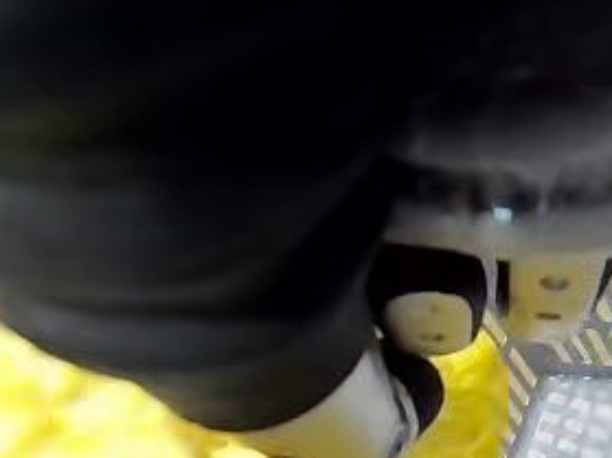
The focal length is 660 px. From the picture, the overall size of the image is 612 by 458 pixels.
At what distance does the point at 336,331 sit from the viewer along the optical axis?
0.256 feet

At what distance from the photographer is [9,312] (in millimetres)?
74

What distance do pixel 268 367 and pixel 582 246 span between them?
3.7cm

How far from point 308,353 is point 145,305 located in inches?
0.75

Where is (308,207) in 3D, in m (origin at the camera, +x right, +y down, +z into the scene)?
(0.000, -0.002, 0.064)

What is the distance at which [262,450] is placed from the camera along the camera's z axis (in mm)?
95

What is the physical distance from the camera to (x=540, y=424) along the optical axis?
1.227 feet

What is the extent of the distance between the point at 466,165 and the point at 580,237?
1.4 centimetres

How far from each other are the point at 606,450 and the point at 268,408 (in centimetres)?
32.8

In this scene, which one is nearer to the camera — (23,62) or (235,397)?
(23,62)

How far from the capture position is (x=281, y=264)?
66 millimetres

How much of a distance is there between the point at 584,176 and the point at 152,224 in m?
0.040

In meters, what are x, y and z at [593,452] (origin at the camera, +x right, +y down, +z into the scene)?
(0.163, 0.126, 0.346)

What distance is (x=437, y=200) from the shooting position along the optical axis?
0.072m

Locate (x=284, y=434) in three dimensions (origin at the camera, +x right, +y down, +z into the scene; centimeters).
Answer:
(-0.3, 2.9, 9.2)

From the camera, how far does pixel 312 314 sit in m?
0.073

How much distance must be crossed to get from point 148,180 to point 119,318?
1.9 centimetres

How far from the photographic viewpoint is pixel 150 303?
67 mm

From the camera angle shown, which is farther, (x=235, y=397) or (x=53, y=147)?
(x=235, y=397)

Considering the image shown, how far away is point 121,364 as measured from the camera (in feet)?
0.247
